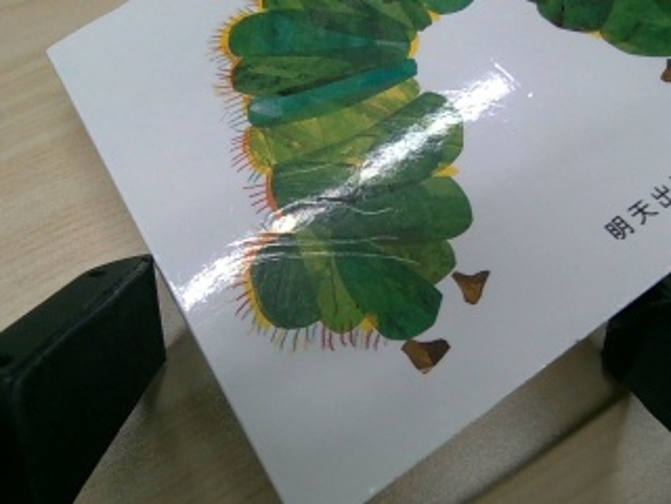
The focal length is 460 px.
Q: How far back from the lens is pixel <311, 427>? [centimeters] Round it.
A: 7
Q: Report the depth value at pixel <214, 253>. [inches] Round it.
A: 3
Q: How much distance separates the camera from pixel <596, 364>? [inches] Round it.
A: 4
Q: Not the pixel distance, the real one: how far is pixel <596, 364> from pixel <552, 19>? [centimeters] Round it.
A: 7
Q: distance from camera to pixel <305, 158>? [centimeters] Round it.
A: 9
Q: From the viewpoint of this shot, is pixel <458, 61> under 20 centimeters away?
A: Yes.
